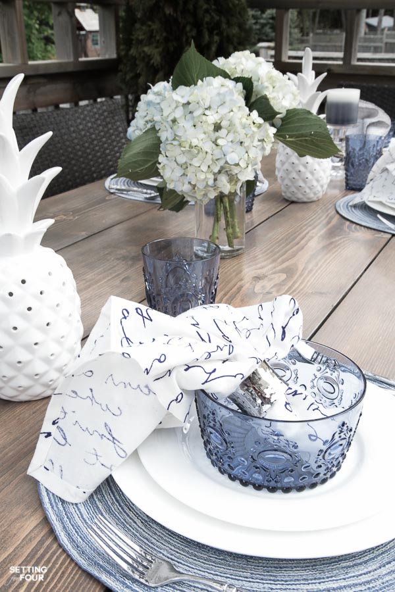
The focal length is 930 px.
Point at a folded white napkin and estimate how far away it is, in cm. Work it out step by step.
Location: (149, 381)
Edges: (28, 469), (289, 296)
Size in the image = √((289 - 28)² + (469 - 296)²) = 313 px
Physical size ≈ 25.4 cm
Distance = focal length · physical size / size in the image = 930 · 25.4 / 313 = 75.5 cm
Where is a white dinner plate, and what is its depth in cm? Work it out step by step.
Location: (249, 502)
Edges: (144, 467), (387, 493)
Size in the image = √((387 - 144)² + (493 - 467)²) = 244 px
Physical size ≈ 19.1 cm
Distance = focal length · physical size / size in the image = 930 · 19.1 / 244 = 72.8 cm
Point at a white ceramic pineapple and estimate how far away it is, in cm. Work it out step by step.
Location: (307, 167)
Edges: (301, 201), (309, 47)
Size in the image = √((309 - 301)² + (201 - 47)²) = 154 px
Physical size ≈ 24.6 cm
Distance = focal length · physical size / size in the image = 930 · 24.6 / 154 = 148.6 cm
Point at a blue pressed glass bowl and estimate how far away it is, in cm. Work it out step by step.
Location: (288, 438)
Edges: (214, 466), (365, 388)
Size in the image = √((365 - 214)² + (466 - 388)²) = 170 px
Physical size ≈ 13.3 cm
Distance = focal length · physical size / size in the image = 930 · 13.3 / 170 = 72.8 cm
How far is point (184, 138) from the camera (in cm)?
105.2
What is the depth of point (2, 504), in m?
0.76
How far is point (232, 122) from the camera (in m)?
1.05
